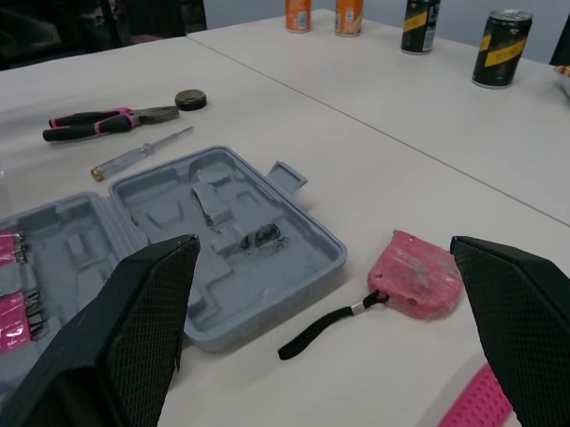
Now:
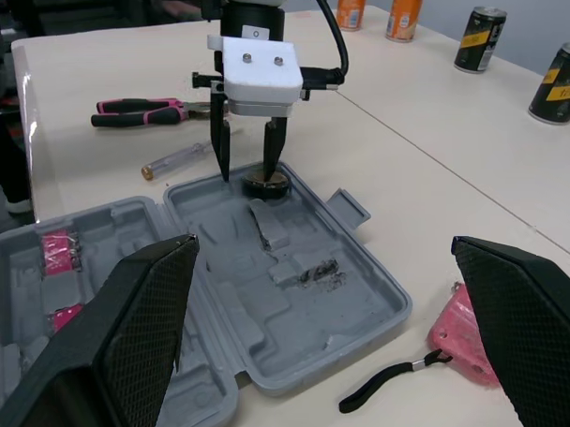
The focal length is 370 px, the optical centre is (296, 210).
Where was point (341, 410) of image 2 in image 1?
[281, 357]
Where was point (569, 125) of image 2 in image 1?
[511, 87]
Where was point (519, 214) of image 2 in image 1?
[461, 168]
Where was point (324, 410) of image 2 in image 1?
[265, 359]
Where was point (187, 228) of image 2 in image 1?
[132, 217]
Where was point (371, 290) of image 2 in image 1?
[312, 248]
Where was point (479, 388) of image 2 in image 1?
[418, 322]
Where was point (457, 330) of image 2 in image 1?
[393, 270]
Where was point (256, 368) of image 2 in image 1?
[194, 326]
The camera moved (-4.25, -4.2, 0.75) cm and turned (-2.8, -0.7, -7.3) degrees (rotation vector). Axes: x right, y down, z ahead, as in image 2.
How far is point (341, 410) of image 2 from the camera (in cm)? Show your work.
Same point in image 1: (281, 357)
Lens distortion: small
Without the rotation = (281, 357) rotated by (2.8, 0.7, 7.3) degrees = (269, 334)
Shift in y = 334 - 410 = -76 px
Pixels from centre = 334 - 210 = 124 px
Depth = (focal length * move down - pixels from centre * move ahead) / shift = (370 * (-4.2) - 124 * 0.75) / (-76) = (-1554 - 93) / (-76) = -1647 / (-76) = 21.7 cm
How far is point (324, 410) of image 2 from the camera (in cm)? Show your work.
Same point in image 1: (265, 359)
Lens distortion: small
Without the rotation = (265, 359) rotated by (2.8, 0.7, 7.3) degrees = (253, 334)
Shift in y = 334 - 410 = -76 px
Pixels from centre = 334 - 210 = 124 px
Depth = (focal length * move down - pixels from centre * move ahead) / shift = (370 * (-4.2) - 124 * 0.75) / (-76) = (-1554 - 93) / (-76) = -1647 / (-76) = 21.7 cm
